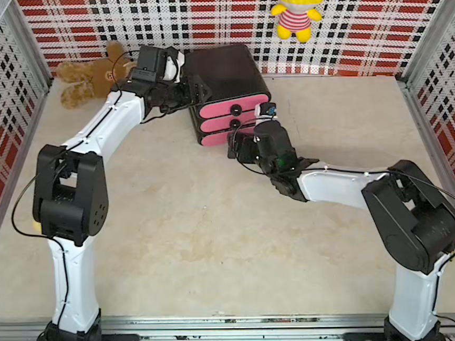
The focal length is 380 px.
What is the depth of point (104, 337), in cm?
76.6
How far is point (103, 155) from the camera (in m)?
0.575
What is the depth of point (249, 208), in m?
0.955
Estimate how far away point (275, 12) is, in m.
1.028
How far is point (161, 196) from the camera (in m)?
0.987
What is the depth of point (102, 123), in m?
0.619
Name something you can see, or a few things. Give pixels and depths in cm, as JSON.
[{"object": "brown teddy bear", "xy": [85, 81], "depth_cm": 114.8}]
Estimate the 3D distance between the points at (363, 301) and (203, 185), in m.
0.445
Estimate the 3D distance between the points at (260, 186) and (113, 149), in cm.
49.0
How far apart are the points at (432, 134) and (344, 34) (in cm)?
39.9
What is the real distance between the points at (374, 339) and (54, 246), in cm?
63.7
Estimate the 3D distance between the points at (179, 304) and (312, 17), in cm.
76.1
